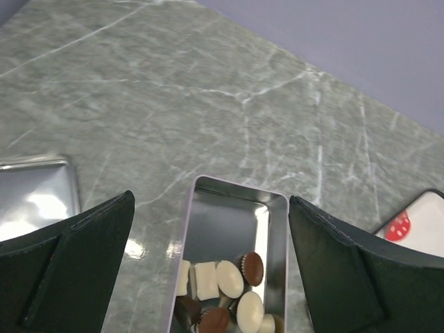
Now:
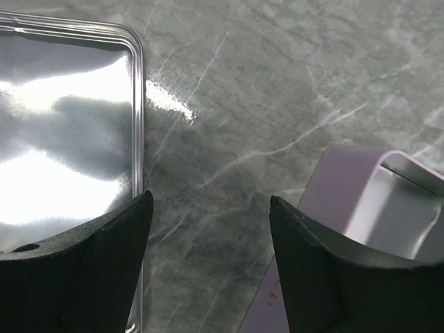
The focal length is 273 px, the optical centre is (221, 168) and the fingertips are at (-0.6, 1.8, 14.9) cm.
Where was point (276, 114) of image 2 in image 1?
[148, 180]
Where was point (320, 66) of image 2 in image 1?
[168, 152]
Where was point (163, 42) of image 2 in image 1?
[78, 158]
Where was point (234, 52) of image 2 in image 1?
[117, 155]
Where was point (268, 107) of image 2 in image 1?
[143, 178]
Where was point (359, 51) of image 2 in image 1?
[187, 141]
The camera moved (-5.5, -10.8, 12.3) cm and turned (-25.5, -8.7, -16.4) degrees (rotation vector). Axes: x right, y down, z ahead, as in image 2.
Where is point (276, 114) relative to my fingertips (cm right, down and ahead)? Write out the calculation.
In image 1: (148, 180)
Lens distortion: small
Without the rotation = (148, 180) rotated by (25.5, 8.7, 16.4) degrees = (204, 38)
Shift in y = 38 − 114 = -76 px
Pixels from centre = 38 − 168 = -130 px
Depth = (focal length × move down − pixels from centre × move ahead) ÷ shift = (273 × (-10.8) − (-130) × 12.3) ÷ (-76) = (-2948.4 − (-1599)) ÷ (-76) = -1349.4 ÷ (-76) = 17.8 cm
Right of the camera = (x − centre x) × depth ÷ focal length = (276 − 221) × 17.8 ÷ 273 = 3.6 cm
Down from the camera = (y − centre y) × depth ÷ focal length = (114 − 168) × 17.8 ÷ 273 = -3.5 cm
Offset = (right, down, depth) − fingertips = (3.6, -3.5, 17.8) − (-0.6, 1.8, 14.9) = (4.2, -5.3, 2.9) cm
Would the fingertips close on that exact spot? no
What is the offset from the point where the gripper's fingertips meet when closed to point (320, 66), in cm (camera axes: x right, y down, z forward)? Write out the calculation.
In image 1: (168, 152)
Lens distortion: small
Without the rotation = (168, 152) rotated by (25.5, 8.7, 16.4) degrees = (232, 10)
Shift in x = 232 − 320 = -88 px
Pixels from centre = 232 − 221 = 11 px
Depth = (focal length × move right − pixels from centre × move ahead) ÷ shift = (273 × (-5.5) − 11 × 12.3) ÷ (-88) = (-1501.5 − 135.3) ÷ (-88) = -1636.8 ÷ (-88) = 18.6 cm
Right of the camera ≈ 6.9 cm
Down from the camera ≈ -7.0 cm
Offset = (right, down, depth) − fingertips = (6.9, -7.0, 18.6) − (-0.6, 1.8, 14.9) = (7.5, -8.8, 3.7) cm
Would the fingertips close on that exact spot? no
